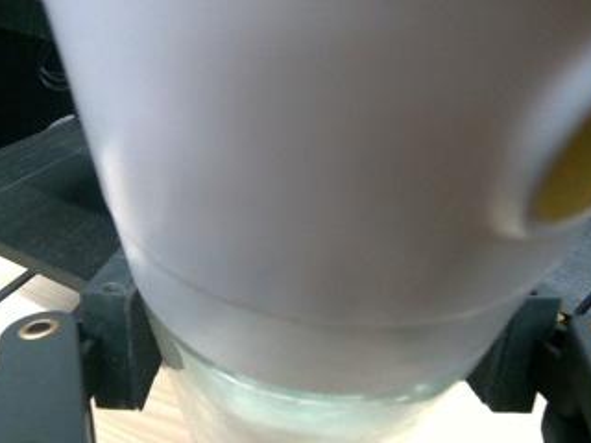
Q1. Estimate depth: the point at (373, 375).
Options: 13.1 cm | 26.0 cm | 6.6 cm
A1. 6.6 cm

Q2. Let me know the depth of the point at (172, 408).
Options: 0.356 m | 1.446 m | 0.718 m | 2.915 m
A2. 0.356 m

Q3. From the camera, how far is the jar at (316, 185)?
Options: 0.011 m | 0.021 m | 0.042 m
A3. 0.042 m

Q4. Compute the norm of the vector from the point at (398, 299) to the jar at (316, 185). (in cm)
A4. 2.2 cm

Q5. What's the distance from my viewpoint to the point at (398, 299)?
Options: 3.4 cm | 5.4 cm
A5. 5.4 cm

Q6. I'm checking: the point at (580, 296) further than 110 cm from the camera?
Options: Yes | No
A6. Yes

